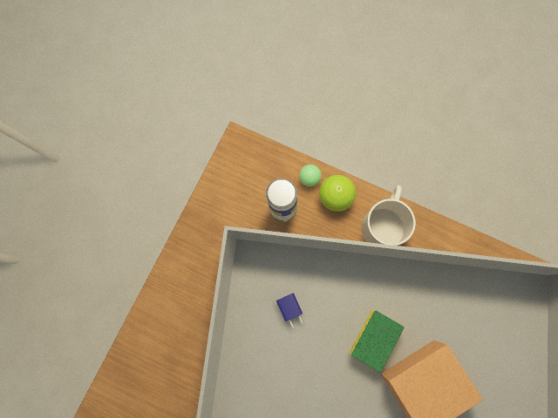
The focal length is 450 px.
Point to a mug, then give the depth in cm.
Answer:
(389, 221), 86.3 cm

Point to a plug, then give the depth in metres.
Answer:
(289, 308), 0.818 metres

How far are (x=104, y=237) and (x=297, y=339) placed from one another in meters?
0.982

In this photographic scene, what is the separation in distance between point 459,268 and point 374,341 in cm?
21.7

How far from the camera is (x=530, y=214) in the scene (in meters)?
1.512

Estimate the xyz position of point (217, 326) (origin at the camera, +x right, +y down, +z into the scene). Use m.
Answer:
(-0.105, 0.200, 0.762)

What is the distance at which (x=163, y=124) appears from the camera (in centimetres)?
163.1

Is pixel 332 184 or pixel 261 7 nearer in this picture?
pixel 332 184

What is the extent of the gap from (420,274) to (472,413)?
10.02 inches

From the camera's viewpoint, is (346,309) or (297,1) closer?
(346,309)

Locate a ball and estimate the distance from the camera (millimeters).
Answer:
(309, 175), 848 millimeters

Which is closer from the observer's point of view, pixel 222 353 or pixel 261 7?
pixel 222 353

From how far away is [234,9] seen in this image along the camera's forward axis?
171.3cm

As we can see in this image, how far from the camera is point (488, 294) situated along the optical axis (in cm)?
82.9

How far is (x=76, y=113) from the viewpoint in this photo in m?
1.653

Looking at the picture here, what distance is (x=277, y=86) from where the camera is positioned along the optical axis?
5.387ft

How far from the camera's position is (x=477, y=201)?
1528 millimetres

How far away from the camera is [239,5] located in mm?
1715

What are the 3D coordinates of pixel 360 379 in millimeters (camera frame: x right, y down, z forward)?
(148, 309, 809)

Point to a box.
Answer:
(432, 383)

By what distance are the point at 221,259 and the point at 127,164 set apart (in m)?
1.001
